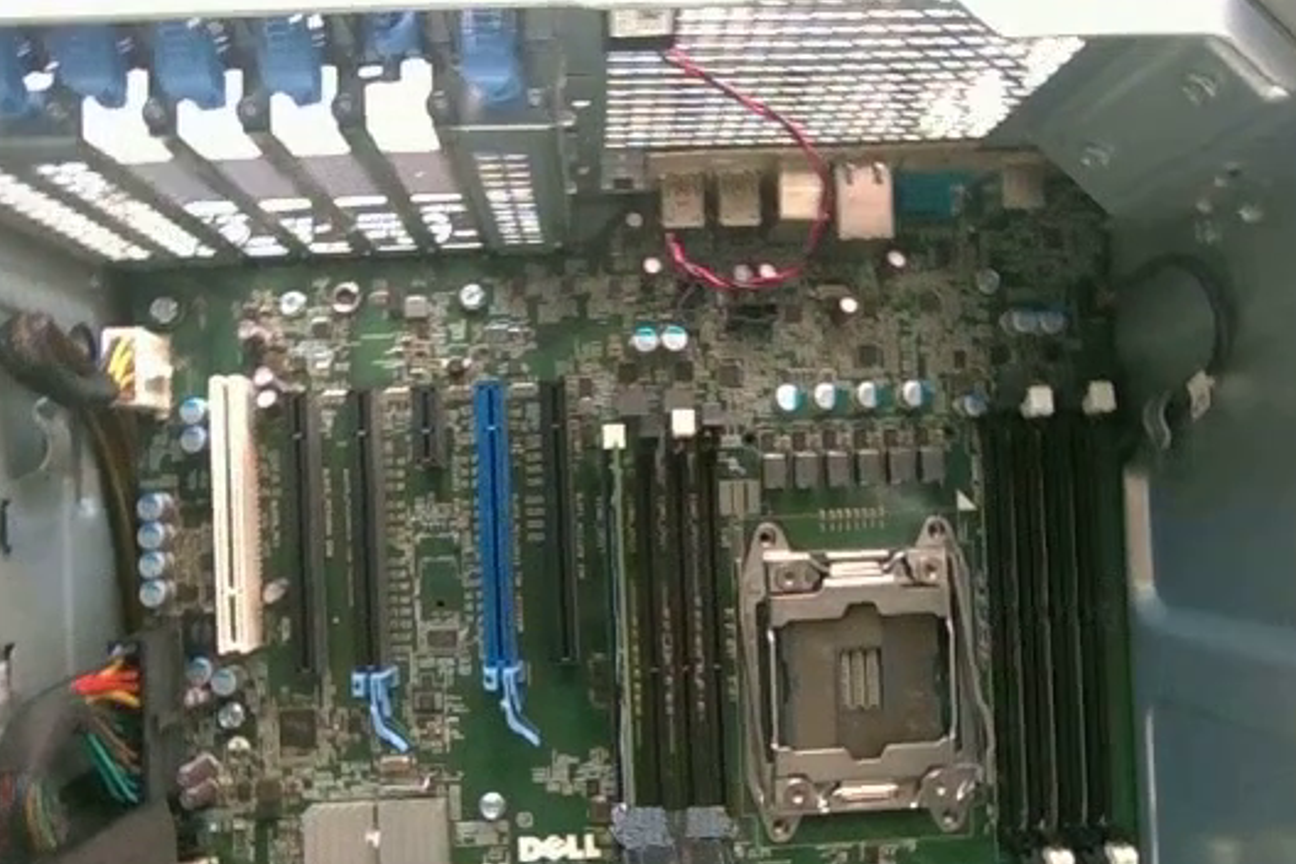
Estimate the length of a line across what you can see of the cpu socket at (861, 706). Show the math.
Physical span ≈ 8.5 cm
Edge pixels: (857, 550), (865, 810)
Span in the image = √((865 − 857)² + (810 − 550)²) = 260 px
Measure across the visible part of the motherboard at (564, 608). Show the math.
Physical span ≈ 31.1 cm
Edge pixels: (181, 627), (1120, 582)
Span in the image = √((1120 − 181)² + (627 − 582)²) = 940 px
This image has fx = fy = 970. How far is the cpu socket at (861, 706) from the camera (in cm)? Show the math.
Depth = focal length × physical span / span in the image = 970 × 8.5 / 260 = 31.7 cm
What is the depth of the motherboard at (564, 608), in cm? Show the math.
Depth = focal length × physical span / span in the image = 970 × 31.1 / 940 = 32.1 cm
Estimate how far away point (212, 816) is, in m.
0.31
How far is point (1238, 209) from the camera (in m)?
0.26
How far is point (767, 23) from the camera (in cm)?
21.3
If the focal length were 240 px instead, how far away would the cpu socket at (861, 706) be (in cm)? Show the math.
Depth = focal length × physical span / span in the image = 240 × 8.5 / 260 = 7.8 cm
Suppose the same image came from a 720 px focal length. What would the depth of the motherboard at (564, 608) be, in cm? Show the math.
Depth = focal length × physical span / span in the image = 720 × 31.1 / 940 = 23.8 cm
